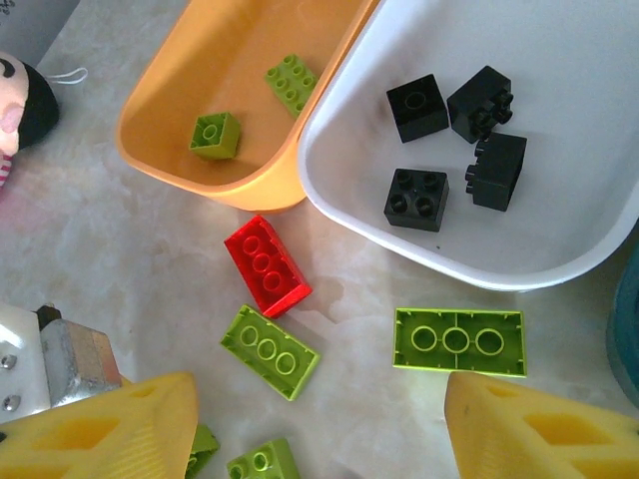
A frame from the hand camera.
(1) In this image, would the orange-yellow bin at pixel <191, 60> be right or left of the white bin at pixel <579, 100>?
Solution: left
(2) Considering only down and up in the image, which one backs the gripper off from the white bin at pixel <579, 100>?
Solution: down
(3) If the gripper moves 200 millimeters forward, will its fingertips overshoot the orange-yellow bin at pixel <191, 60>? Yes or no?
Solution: no
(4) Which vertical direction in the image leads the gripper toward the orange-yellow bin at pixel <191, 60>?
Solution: up
